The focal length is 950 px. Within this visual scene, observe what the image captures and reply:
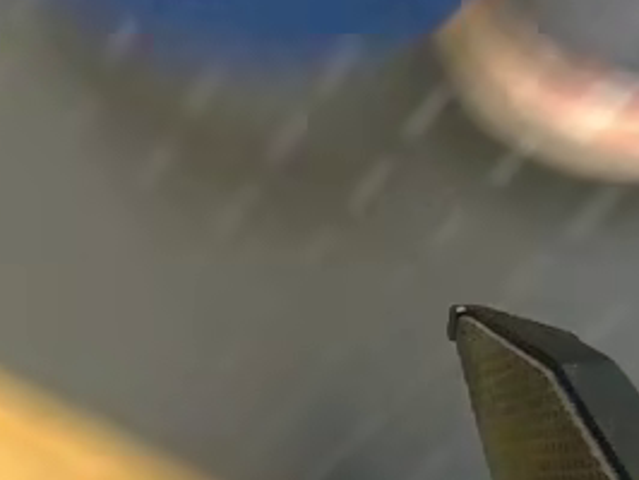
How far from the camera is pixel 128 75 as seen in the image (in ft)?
0.729

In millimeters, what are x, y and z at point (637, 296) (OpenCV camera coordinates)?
(71, 13, 230)

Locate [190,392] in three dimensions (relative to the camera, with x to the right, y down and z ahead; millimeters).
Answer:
(-36, 43, 265)

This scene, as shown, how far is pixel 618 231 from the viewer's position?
0.223m

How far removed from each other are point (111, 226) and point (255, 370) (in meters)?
0.056

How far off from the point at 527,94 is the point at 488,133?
0.014 metres

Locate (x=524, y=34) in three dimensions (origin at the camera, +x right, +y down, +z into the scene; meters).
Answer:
(0.040, -0.041, 0.203)

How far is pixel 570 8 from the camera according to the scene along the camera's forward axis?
0.200m

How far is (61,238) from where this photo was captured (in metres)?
0.247

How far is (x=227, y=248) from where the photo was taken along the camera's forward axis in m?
0.241

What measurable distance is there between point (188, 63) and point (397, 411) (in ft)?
0.349

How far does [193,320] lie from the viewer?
0.253m

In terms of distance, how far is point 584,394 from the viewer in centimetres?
10.3

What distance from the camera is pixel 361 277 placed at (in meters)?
0.239

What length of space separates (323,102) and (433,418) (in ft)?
0.299

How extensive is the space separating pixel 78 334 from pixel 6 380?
0.111 ft

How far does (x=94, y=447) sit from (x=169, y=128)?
11.1 cm

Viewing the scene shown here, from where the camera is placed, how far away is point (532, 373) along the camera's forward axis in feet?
0.366
